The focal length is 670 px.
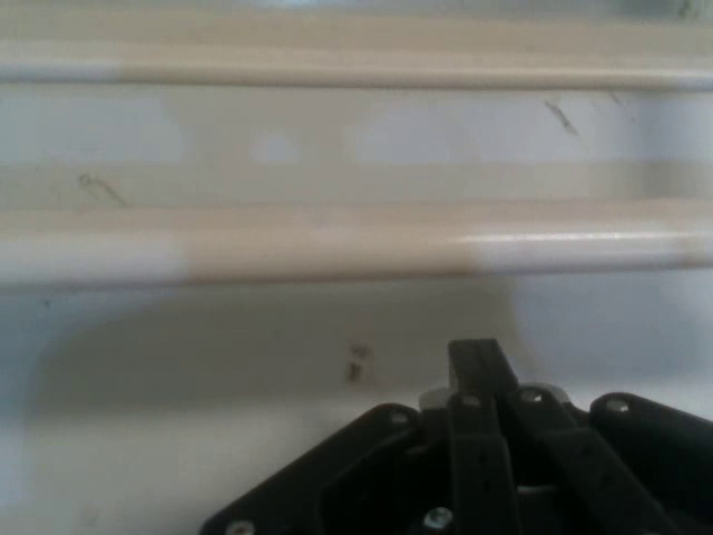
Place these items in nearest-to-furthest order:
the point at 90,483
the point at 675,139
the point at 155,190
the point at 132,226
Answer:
the point at 132,226 → the point at 90,483 → the point at 155,190 → the point at 675,139

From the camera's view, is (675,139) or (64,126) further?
(675,139)

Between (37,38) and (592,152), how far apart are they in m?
0.256

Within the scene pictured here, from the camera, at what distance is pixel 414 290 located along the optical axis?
284mm

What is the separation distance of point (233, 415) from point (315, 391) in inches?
1.27

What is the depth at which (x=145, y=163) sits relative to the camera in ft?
0.954

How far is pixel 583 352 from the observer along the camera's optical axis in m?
0.283

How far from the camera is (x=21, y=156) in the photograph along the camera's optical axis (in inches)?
11.20

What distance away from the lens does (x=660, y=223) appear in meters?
0.170

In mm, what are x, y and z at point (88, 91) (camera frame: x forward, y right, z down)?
(300, -118, -77)

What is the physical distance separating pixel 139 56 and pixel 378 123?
0.109 metres

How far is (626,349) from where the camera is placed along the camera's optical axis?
0.938 ft

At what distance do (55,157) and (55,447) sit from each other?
12.0 cm

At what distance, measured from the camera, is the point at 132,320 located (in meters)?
0.264

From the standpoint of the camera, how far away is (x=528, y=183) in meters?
0.313

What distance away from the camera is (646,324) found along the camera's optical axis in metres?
0.292

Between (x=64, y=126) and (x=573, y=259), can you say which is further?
(x=64, y=126)

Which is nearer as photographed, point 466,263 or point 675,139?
point 466,263

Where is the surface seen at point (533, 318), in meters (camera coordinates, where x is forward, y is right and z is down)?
(0.286, 0.074, 0.022)

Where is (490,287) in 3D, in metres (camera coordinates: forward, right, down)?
(0.289, 0.057, 0.009)

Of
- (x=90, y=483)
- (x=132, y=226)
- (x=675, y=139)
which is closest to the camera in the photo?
(x=132, y=226)

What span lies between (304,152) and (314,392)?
4.31 inches

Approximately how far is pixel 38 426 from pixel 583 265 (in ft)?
0.640
